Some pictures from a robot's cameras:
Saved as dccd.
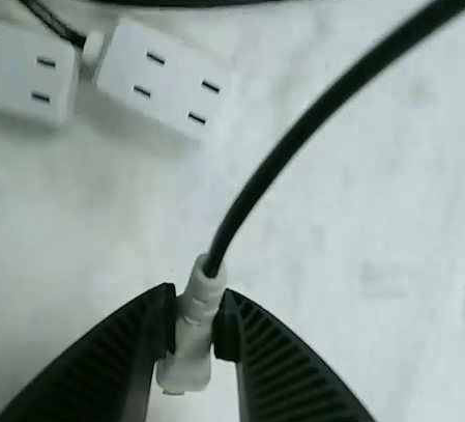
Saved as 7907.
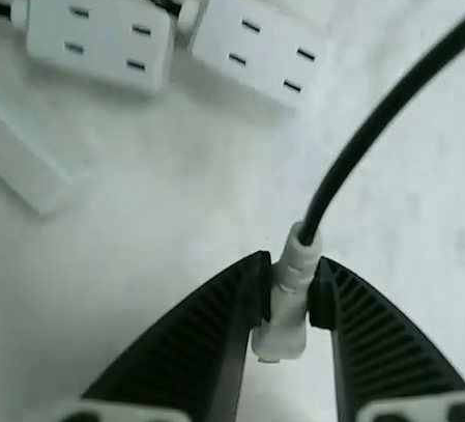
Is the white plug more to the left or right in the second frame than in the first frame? right
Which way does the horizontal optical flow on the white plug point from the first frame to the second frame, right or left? right
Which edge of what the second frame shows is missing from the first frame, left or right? left
